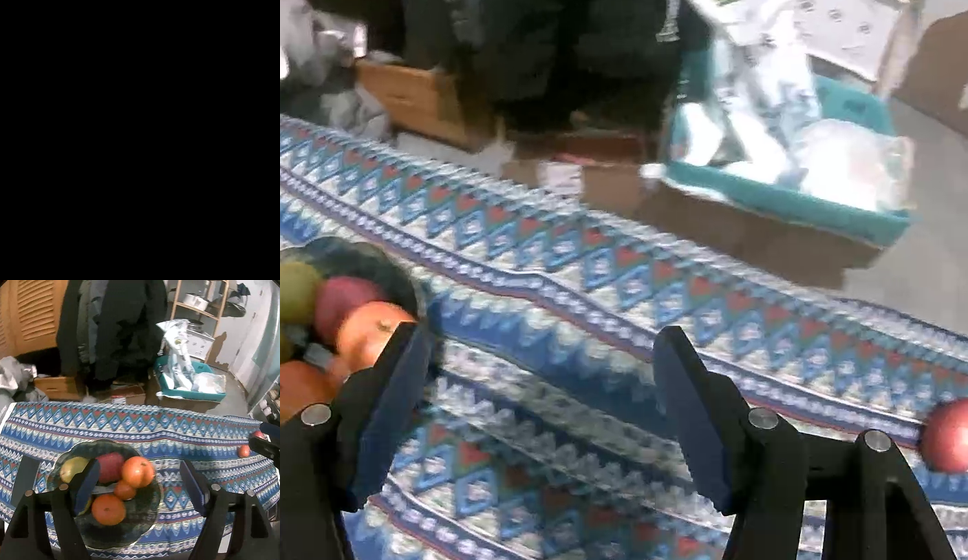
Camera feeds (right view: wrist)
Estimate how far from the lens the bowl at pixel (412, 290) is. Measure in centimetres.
30.9cm

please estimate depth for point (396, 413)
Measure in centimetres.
8.6cm

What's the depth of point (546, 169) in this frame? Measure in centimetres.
73.5cm

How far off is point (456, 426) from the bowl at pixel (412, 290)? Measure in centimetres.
11.4cm

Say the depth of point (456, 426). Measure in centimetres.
28.2cm

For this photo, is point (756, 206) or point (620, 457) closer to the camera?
point (620, 457)

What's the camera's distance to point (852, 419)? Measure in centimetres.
33.8cm

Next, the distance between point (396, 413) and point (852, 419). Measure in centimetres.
37.9cm

